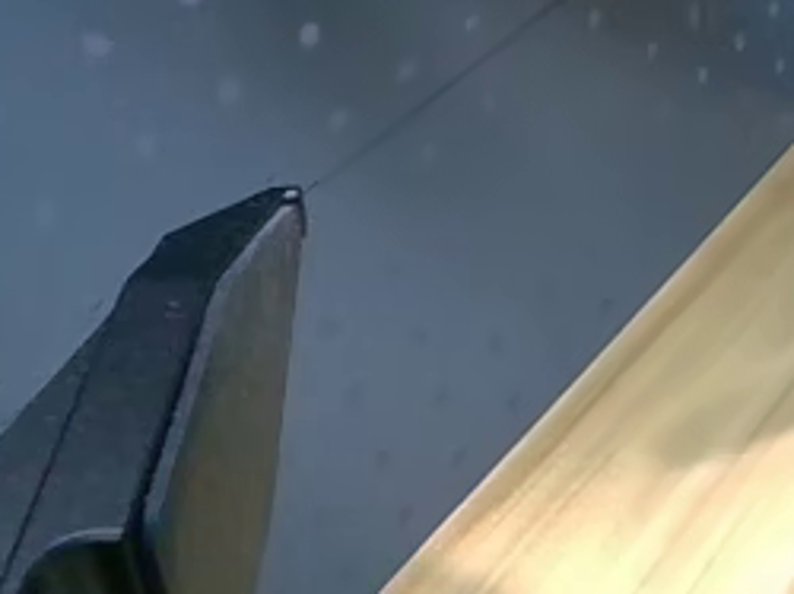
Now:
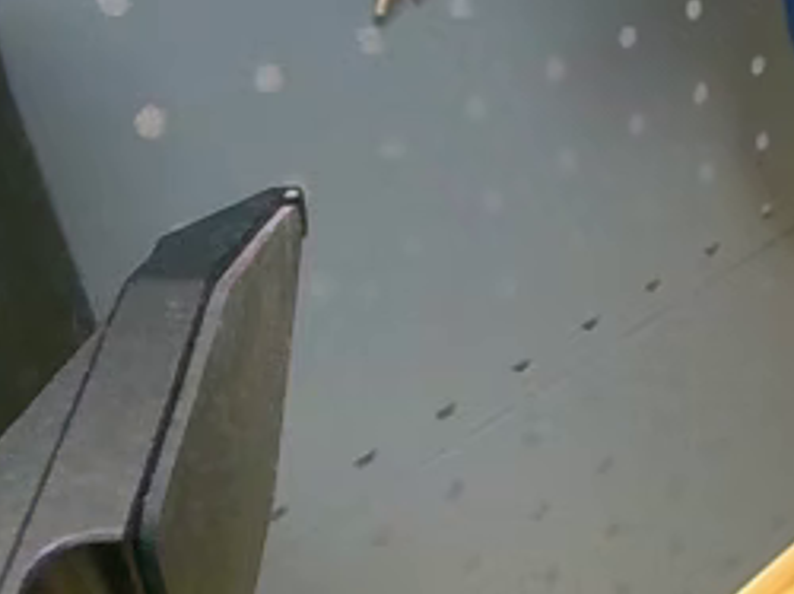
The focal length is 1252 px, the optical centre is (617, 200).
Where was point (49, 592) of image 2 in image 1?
on the gripper
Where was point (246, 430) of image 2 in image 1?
on the gripper
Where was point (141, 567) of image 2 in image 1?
on the gripper
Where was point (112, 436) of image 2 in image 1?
on the gripper
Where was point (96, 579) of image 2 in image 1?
on the gripper
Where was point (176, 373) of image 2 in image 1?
on the gripper
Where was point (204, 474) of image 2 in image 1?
on the gripper
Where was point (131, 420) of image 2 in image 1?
on the gripper
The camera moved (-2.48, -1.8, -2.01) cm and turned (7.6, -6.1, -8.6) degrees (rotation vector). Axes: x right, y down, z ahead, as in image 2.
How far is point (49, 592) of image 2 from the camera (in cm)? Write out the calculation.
Match in image 1: it moves with the camera, so can't triangulate
Depth ≈ 7.8 cm
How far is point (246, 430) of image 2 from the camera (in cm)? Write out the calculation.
Match in image 1: it moves with the camera, so can't triangulate
Depth ≈ 10.3 cm
